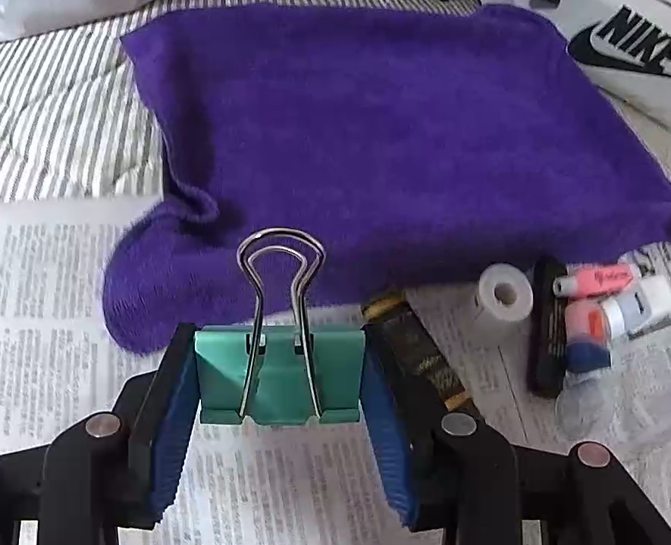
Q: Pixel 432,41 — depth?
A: 33 centimeters
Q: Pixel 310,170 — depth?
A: 26 centimeters
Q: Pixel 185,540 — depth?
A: 15 centimeters
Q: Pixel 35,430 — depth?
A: 16 centimeters
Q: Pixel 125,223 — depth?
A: 22 centimeters
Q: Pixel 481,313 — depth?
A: 21 centimeters
